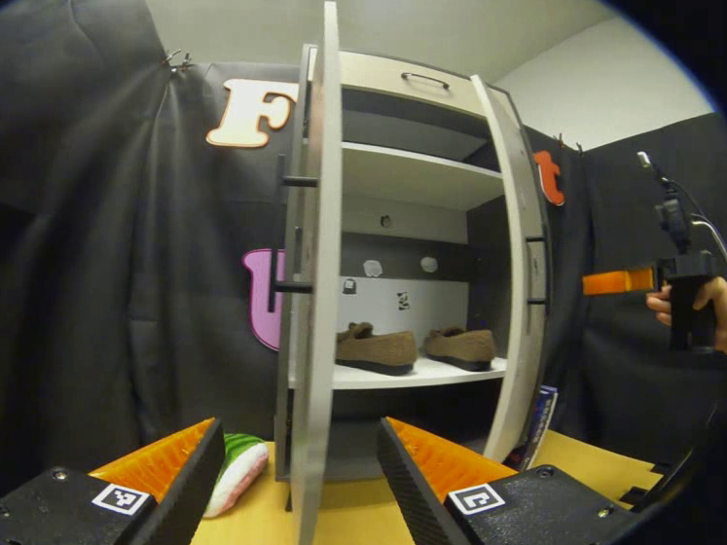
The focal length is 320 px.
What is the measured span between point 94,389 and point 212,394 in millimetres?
327

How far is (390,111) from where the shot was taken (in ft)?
1.990

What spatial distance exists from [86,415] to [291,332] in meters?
0.537

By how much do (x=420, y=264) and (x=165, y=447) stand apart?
0.749 meters

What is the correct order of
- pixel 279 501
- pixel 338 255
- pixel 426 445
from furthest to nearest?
pixel 279 501
pixel 338 255
pixel 426 445

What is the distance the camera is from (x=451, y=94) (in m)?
0.570

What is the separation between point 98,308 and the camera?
0.483m

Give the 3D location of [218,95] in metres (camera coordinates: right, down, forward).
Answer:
(-0.408, -0.633, 0.737)

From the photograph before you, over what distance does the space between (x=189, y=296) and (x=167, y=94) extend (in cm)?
74.0

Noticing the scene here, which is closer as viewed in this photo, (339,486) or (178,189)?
(339,486)

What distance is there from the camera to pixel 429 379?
0.484m

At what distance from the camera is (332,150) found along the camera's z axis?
0.719 feet

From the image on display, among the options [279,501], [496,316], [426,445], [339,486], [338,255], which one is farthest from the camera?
[496,316]

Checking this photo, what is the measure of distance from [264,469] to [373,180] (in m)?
0.776

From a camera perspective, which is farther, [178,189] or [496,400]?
[178,189]

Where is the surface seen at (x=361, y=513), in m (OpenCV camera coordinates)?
(0.029, 0.522, 0.429)

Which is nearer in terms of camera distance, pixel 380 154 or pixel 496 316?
pixel 380 154

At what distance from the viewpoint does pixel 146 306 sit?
0.610 meters

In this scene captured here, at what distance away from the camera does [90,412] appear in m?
0.405

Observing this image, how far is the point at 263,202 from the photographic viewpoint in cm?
75.9

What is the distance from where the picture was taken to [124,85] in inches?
18.70

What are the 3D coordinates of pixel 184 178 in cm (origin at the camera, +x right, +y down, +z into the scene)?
(-46.9, -29.9, 70.4)

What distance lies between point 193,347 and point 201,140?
660 millimetres
